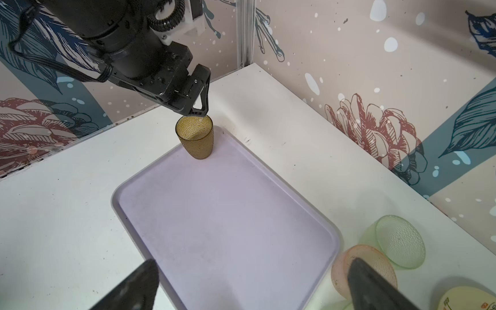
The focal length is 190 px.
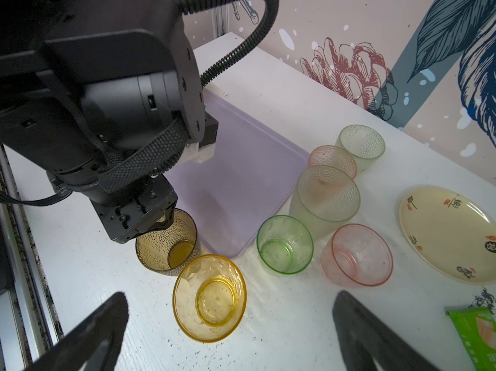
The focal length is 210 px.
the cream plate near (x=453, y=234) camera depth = 14.9 inches
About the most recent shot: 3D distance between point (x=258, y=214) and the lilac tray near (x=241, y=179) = 3.0 inches
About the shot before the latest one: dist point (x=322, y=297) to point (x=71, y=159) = 22.3 inches
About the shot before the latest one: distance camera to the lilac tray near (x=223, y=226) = 14.3 inches
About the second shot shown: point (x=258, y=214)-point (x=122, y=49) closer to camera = Point (x=122, y=49)
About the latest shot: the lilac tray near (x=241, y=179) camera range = 16.3 inches
